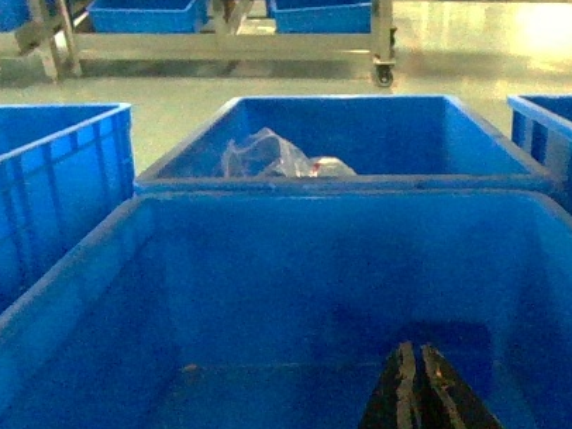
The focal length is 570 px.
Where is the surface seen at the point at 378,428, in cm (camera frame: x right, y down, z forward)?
(1.3, 3.0, 7.6)

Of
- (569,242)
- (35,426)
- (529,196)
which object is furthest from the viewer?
(529,196)

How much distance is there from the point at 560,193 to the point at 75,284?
36.8 centimetres

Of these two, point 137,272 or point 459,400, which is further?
point 137,272

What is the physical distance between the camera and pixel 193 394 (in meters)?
0.464

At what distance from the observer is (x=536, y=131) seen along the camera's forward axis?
2.464ft

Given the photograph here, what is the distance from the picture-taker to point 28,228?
64.4 cm

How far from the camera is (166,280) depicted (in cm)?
47.4

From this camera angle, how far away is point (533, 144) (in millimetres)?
761

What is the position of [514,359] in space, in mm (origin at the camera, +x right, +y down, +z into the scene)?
(184, 117, 435)

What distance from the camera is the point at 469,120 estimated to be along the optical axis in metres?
0.695

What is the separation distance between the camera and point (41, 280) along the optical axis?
0.317 meters

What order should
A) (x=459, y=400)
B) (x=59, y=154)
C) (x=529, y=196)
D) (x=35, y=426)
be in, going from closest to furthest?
(x=459, y=400) < (x=35, y=426) < (x=529, y=196) < (x=59, y=154)

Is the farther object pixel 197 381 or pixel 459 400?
pixel 197 381

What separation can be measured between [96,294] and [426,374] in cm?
30.1

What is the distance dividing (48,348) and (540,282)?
0.312m

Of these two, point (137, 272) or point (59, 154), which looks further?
point (59, 154)

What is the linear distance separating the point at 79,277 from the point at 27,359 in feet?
0.220

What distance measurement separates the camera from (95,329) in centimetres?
35.1

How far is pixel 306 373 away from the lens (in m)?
0.476

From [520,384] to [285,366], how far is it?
7.69 inches

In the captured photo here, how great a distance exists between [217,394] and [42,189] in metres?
0.344

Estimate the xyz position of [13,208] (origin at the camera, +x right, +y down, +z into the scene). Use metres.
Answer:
(-0.272, -0.004, 0.616)
